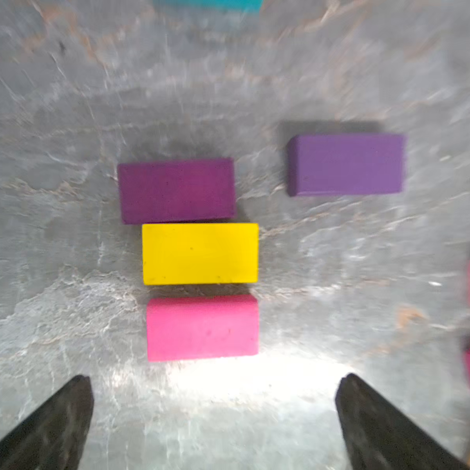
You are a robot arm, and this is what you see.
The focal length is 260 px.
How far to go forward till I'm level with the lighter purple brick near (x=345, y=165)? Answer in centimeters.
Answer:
7.5 cm
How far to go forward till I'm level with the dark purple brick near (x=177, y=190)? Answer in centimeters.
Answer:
6.5 cm
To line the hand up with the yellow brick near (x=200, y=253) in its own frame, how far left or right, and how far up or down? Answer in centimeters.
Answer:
0.6 cm to the left / 2.0 cm up
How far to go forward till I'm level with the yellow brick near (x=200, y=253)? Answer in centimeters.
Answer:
5.5 cm
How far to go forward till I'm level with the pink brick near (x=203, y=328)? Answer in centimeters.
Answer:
4.1 cm
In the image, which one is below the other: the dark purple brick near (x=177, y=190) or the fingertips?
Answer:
the fingertips
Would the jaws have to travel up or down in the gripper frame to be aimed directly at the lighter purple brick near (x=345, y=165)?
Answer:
up
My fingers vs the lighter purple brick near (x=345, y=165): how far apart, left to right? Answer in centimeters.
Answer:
6.9 cm to the right
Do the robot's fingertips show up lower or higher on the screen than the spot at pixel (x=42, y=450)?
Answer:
higher
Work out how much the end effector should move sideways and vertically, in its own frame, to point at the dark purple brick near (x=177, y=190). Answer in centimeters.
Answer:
1.8 cm to the left / 4.8 cm up
